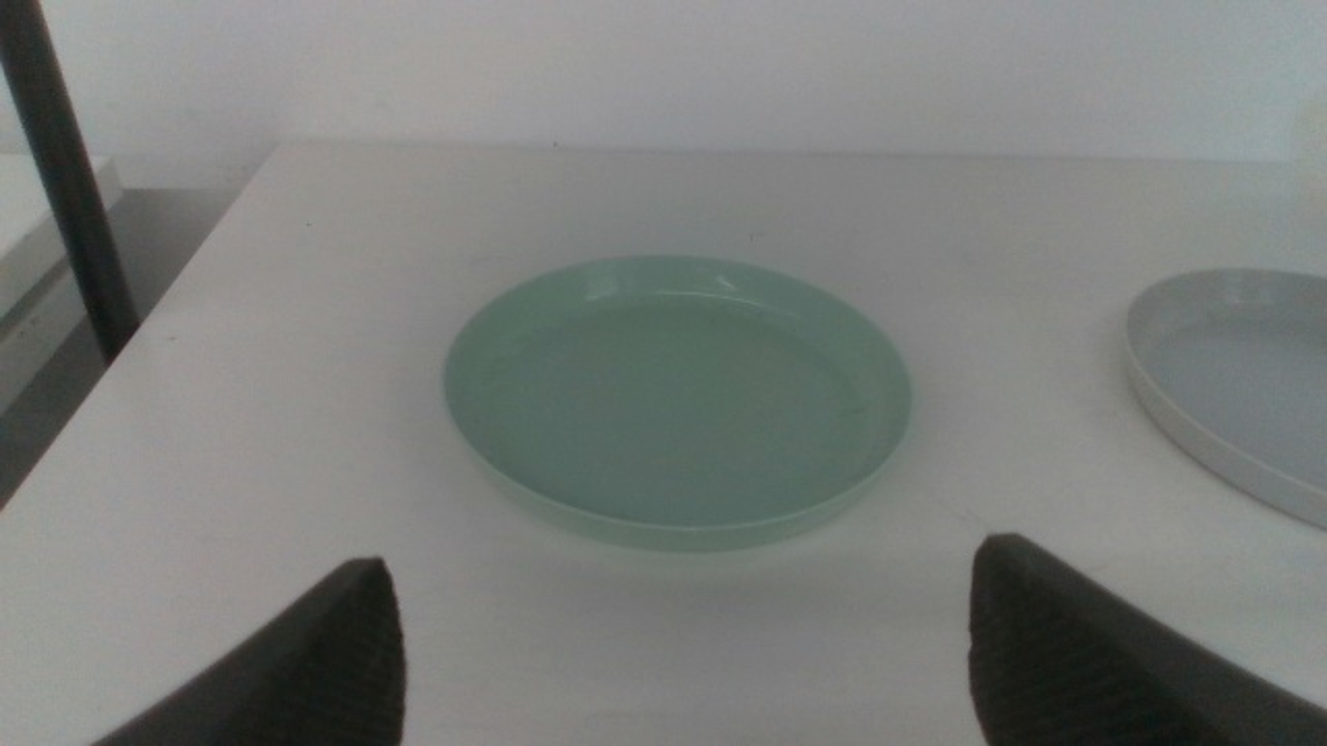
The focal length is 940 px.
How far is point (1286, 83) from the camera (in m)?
0.594
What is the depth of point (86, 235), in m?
0.380
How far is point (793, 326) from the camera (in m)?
0.424
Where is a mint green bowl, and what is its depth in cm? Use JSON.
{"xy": [679, 398], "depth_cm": 38.0}
